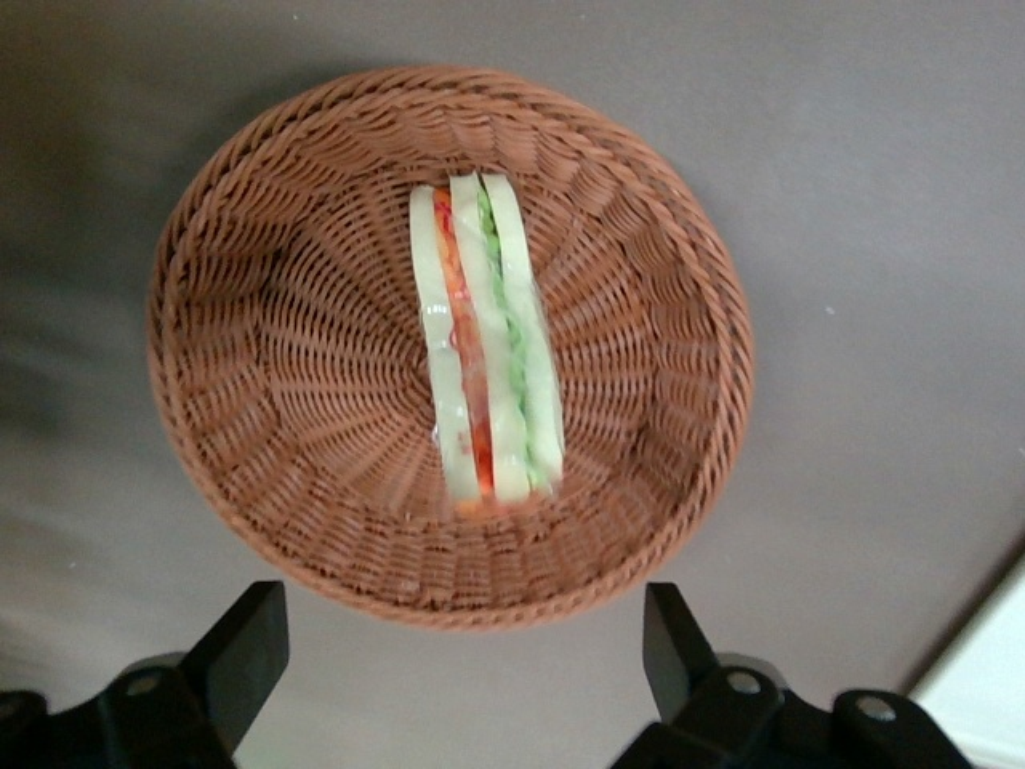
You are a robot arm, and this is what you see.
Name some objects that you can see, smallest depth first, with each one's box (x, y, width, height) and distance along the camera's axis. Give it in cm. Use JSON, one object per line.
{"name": "wrapped sandwich", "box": [410, 173, 154, 343], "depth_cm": 25.7}
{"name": "brown wicker basket", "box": [147, 66, 606, 562], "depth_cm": 33.9}

